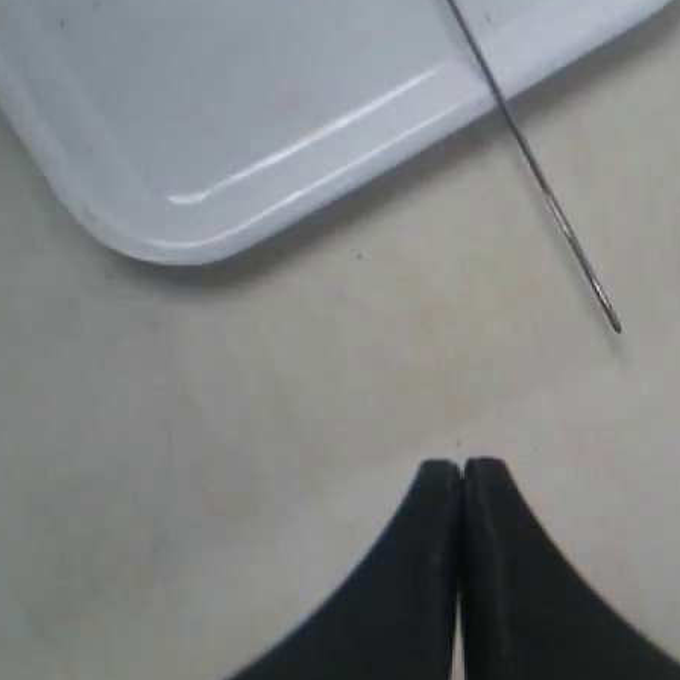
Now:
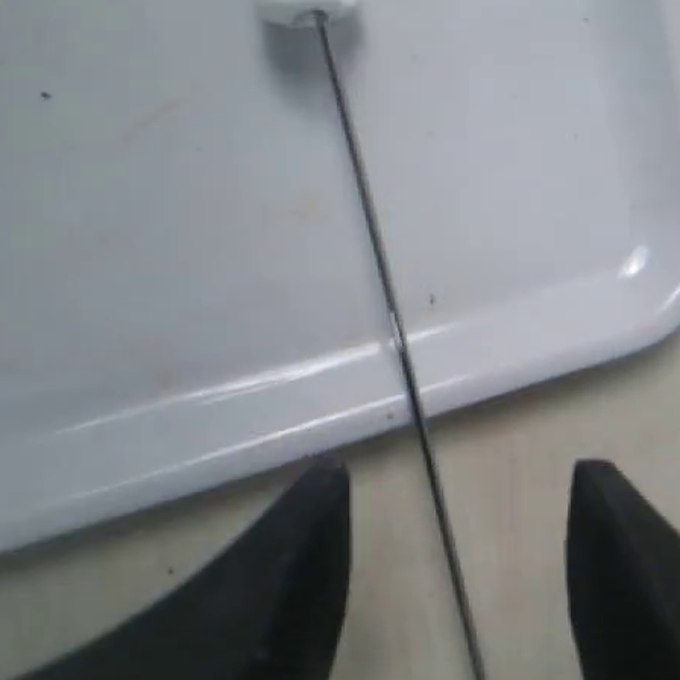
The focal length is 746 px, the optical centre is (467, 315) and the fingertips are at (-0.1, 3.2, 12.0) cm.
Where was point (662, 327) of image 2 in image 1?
out of view
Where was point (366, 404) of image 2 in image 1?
[460, 101]
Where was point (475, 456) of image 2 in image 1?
[553, 131]
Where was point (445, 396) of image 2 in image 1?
[518, 80]
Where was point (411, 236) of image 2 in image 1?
out of view
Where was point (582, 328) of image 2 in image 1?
[609, 4]
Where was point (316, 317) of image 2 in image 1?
[408, 46]
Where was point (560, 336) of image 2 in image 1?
[594, 14]
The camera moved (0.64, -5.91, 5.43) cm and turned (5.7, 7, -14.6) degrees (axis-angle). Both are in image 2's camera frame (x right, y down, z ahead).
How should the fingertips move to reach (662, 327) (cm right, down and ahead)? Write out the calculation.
Match in image 1: out of view, so can't triangulate
Depth ≈ 17.4 cm
Right of the camera = (x - centre x) · depth / focal length = (662 - 467) · 17.4 / 746 = 4.5 cm
Down from the camera = (y - centre y) · depth / focal length = (327 - 315) · 17.4 / 746 = 0.3 cm
Offset = (right, down, depth) - fingertips = (4.5, 0.3, 17.4) - (-0.1, 3.2, 12.0) = (4.6, -2.9, 5.4) cm
Would closing now pinch that exact spot? no
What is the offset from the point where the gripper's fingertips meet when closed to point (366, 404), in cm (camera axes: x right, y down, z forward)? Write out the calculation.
Match in image 1: (460, 101)
Lens distortion: small
Without the rotation = (460, 101) rotated by (-5.7, -7, 14.6) degrees = (415, 171)
Disparity in y = 171 - 404 = -233 px
Pixels from centre = 171 - 315 = -144 px
Depth = (focal length · move down - pixels from centre · move ahead) / disparity = (746 · (-5.91) - (-144) · 5.43) / (-233) = (-4408.86 - (-781.92)) / (-233) = -3626.94 / (-233) = 15.6 cm
Right of the camera = (x - centre x) · depth / focal length = (366 - 467) · 15.6 / 746 = -2.1 cm
Down from the camera = (y - centre y) · depth / focal length = (404 - 315) · 15.6 / 746 = 1.9 cm
Offset = (right, down, depth) - fingertips = (-2.1, 1.9, 15.6) - (-0.1, 3.2, 12.0) = (-2.0, -1.3, 3.6) cm
Would closing now pinch that exact spot? no
